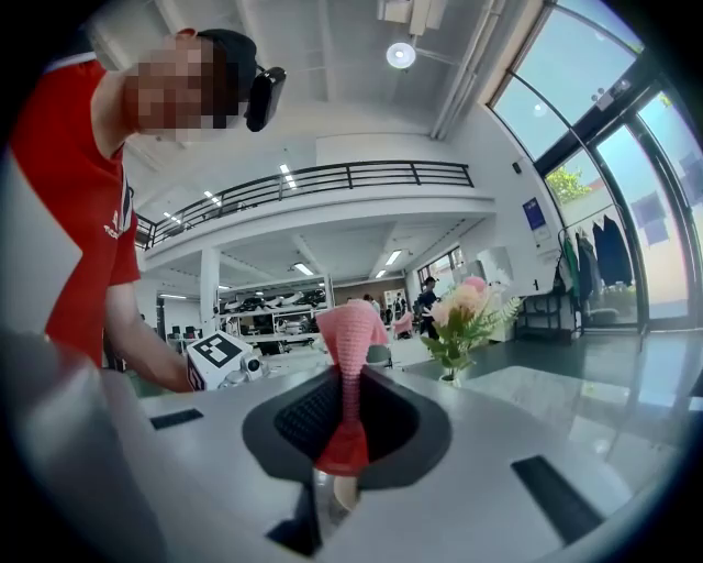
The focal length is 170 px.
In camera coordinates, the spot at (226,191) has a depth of 9 feet.
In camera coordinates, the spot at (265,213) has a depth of 7 feet.
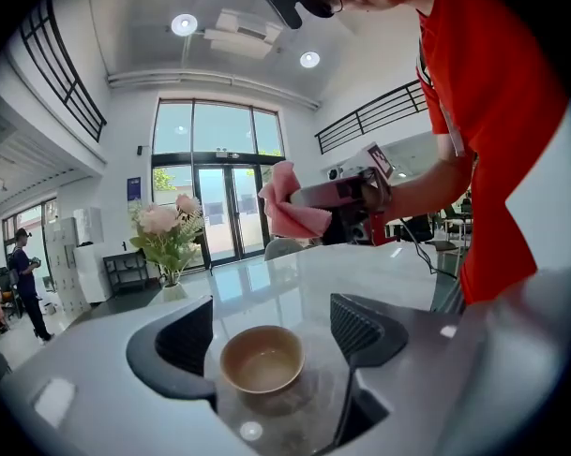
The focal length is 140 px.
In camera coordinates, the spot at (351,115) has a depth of 11 feet.
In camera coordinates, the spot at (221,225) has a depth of 10 feet.
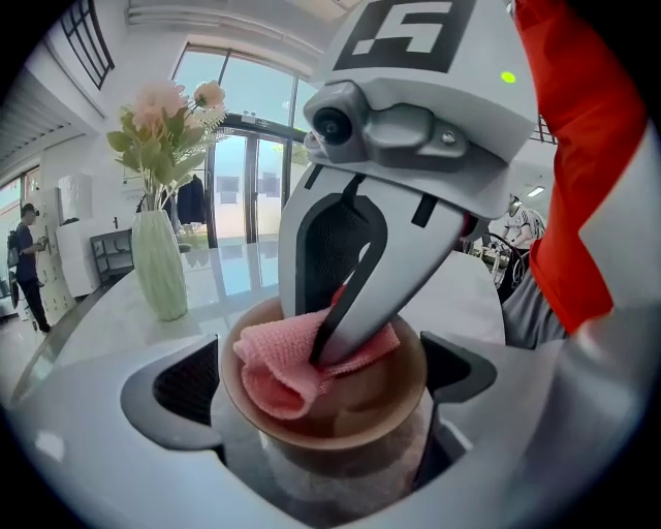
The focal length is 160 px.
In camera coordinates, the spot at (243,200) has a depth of 9 feet.
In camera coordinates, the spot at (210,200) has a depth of 8 feet.
